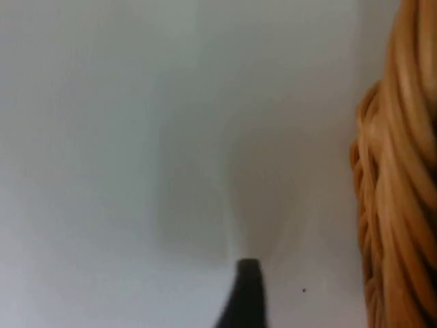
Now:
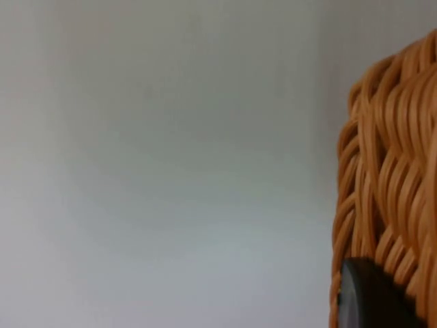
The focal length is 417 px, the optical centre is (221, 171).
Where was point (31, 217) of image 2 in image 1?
out of view
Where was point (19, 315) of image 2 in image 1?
out of view
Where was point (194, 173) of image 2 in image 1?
out of view
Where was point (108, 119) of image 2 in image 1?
out of view
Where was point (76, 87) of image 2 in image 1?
out of view
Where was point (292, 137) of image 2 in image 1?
out of view
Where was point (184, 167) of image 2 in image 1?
out of view
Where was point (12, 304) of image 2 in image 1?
out of view
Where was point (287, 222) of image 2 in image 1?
out of view
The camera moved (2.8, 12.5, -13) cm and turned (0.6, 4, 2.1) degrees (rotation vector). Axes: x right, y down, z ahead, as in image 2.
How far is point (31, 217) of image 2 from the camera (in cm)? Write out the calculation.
Match in image 1: out of view, so can't triangulate
Depth ~ 27.4 cm
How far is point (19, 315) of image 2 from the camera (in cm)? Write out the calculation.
Match in image 1: out of view, so can't triangulate
Depth ~ 28.2 cm
